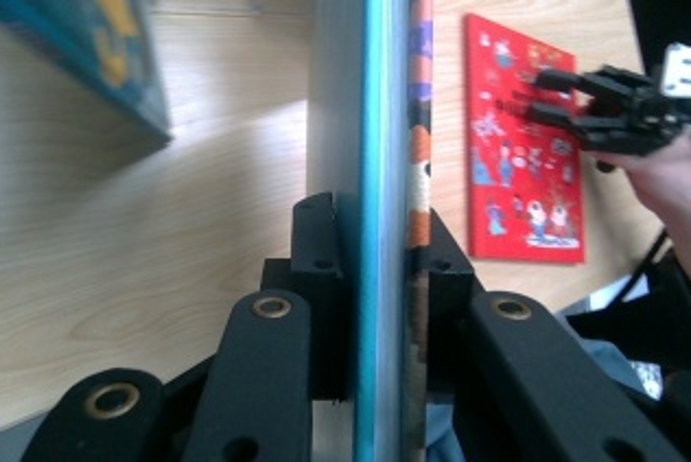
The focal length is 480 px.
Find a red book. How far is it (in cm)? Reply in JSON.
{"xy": [523, 154], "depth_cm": 49.6}
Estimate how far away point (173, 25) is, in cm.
33.6
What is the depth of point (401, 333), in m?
0.073
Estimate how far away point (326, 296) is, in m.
0.080
